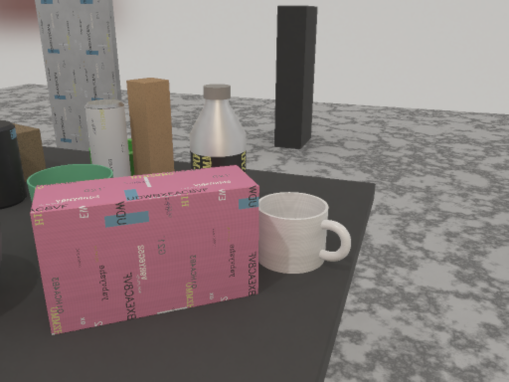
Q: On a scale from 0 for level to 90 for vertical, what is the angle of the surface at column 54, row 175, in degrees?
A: 87 degrees
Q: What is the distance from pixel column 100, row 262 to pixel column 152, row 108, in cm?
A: 34 centimeters
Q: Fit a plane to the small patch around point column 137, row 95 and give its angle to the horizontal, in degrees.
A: 90 degrees
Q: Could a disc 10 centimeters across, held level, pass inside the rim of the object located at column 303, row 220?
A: no
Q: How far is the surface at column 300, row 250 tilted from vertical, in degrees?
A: 1 degree
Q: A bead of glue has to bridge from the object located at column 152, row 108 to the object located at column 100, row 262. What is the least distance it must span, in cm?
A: 25 centimeters
